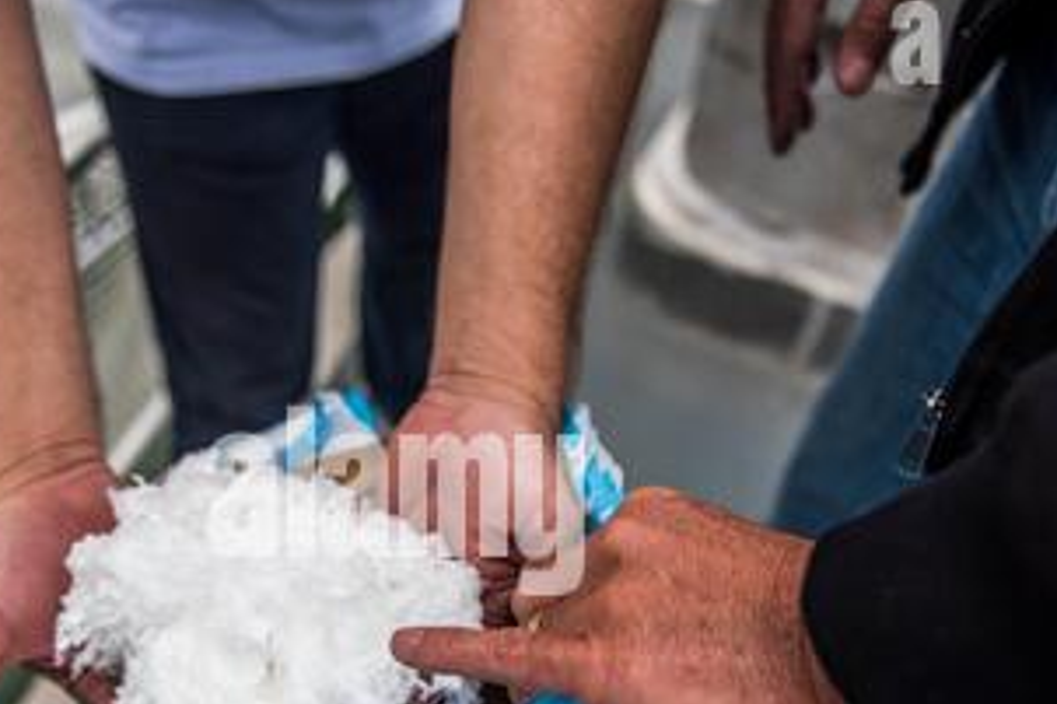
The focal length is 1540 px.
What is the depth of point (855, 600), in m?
0.679
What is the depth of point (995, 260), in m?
0.973
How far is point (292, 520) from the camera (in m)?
0.808
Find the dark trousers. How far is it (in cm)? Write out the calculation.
Location: (278, 229)
Edges: (176, 450), (449, 43)
Span in the image = √((449 - 176)² + (450 - 43)²) = 490 px
True span ≈ 36.5 cm
Depth = focal length × true span / span in the image = 1540 × 36.5 / 490 = 114.7 cm
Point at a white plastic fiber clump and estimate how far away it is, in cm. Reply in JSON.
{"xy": [246, 674], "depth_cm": 77.2}
